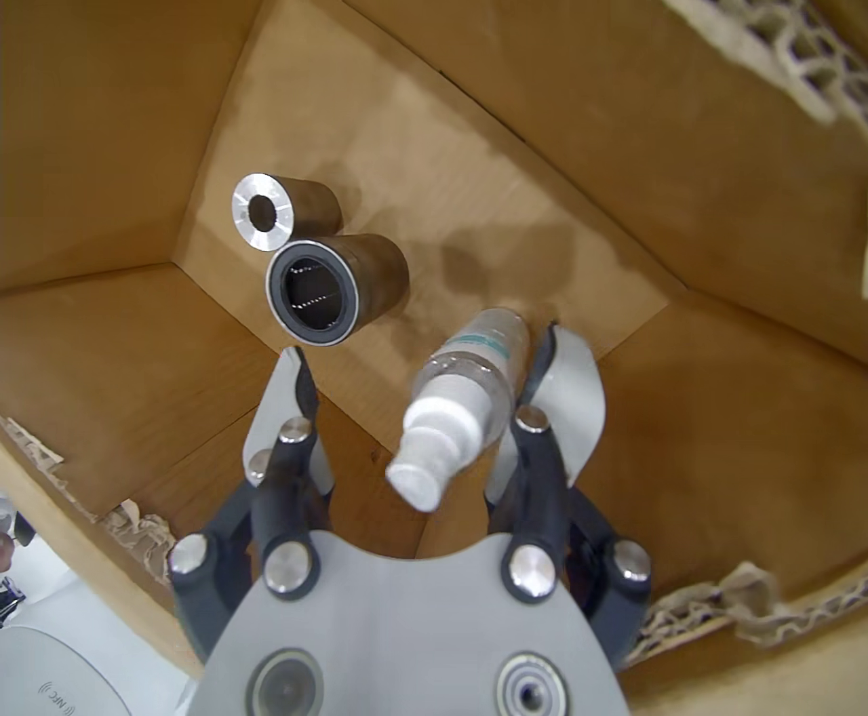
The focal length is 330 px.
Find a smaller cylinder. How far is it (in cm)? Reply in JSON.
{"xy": [285, 207], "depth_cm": 16.1}
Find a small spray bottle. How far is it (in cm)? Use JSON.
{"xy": [469, 394], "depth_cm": 9.2}
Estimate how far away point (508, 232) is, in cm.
18.1
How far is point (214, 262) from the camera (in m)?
0.25
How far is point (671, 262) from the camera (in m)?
0.15
